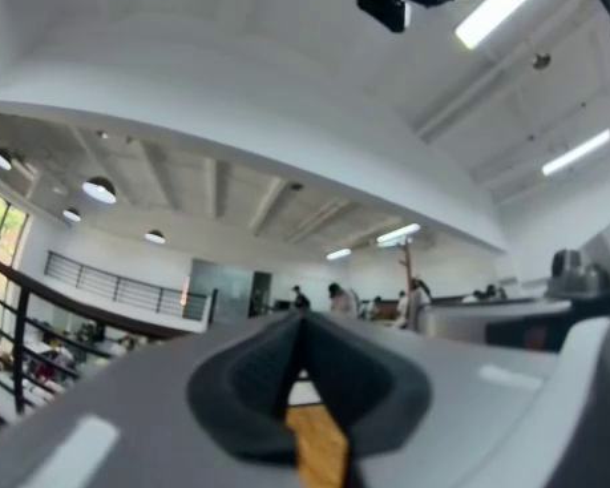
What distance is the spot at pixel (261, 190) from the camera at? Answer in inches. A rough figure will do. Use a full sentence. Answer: Measured from the camera, the spot at pixel (261, 190) is 181 inches away.
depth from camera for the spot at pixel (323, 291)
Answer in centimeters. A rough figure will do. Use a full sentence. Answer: From where the picture was taken, the spot at pixel (323, 291) is about 711 centimeters away.
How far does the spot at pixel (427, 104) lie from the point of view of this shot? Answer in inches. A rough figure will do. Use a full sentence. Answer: Measured from the camera, the spot at pixel (427, 104) is 79 inches away.
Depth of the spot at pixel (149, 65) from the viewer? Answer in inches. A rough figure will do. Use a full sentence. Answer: The range from the camera to the spot at pixel (149, 65) is 39 inches.
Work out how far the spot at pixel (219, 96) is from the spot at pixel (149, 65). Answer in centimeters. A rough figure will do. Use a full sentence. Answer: Measured in 3D, the distance from the spot at pixel (219, 96) to the spot at pixel (149, 65) is 75 centimeters.
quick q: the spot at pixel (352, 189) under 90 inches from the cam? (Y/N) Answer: Y
